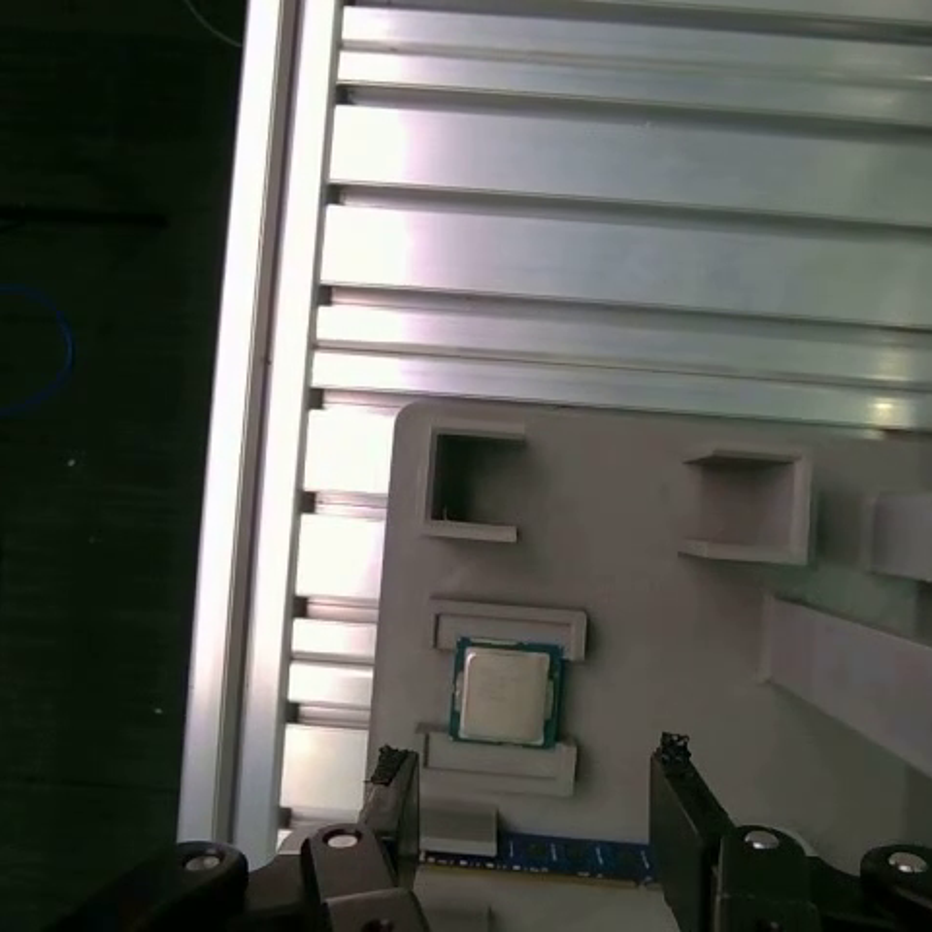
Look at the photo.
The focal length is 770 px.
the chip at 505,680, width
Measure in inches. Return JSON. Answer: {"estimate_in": 1.5}
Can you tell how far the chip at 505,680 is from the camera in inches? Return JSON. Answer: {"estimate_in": 10.6}
